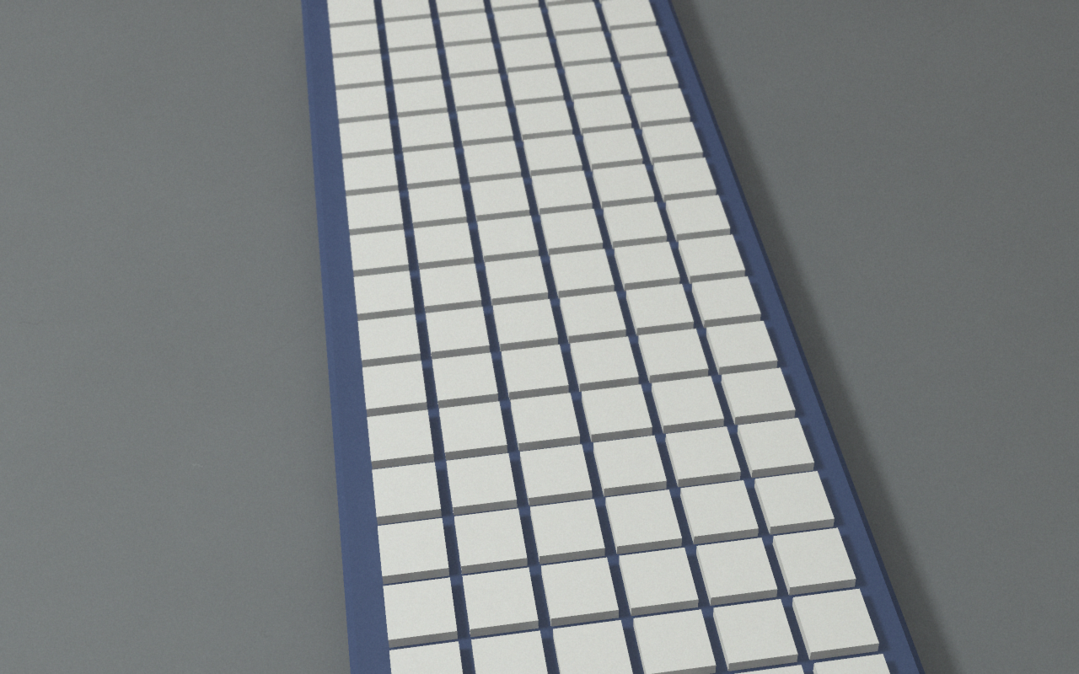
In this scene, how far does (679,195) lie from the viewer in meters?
0.51

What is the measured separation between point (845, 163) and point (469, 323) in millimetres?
151

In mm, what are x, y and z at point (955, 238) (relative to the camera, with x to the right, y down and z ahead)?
(127, -30, 516)

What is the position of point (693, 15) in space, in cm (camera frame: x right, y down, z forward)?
(5.6, -11.7, 61.2)

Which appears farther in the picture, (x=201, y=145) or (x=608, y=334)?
(x=201, y=145)

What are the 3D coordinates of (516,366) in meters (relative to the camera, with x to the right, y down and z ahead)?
(-0.006, 0.008, 0.455)

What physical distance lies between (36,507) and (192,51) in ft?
0.71

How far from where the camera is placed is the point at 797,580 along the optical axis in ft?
1.31

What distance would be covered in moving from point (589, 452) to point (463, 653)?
0.07 m

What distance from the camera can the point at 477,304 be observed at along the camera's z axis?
1.564ft

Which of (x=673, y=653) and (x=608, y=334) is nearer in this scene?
(x=673, y=653)

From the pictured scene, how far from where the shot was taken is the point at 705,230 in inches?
19.51

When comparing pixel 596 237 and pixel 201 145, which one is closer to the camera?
pixel 596 237

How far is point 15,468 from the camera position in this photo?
45.6 cm

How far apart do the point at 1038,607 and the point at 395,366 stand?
0.18 m

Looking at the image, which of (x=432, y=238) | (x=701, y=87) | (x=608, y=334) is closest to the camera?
(x=608, y=334)

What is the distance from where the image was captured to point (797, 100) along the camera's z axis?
22.51 inches

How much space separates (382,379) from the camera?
0.45m

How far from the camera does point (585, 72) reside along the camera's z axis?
0.56 metres

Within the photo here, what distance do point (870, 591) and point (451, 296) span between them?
14.8cm

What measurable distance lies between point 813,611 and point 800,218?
16.8cm

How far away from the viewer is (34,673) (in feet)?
1.33

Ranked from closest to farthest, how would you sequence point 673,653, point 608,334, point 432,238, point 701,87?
point 673,653
point 608,334
point 432,238
point 701,87
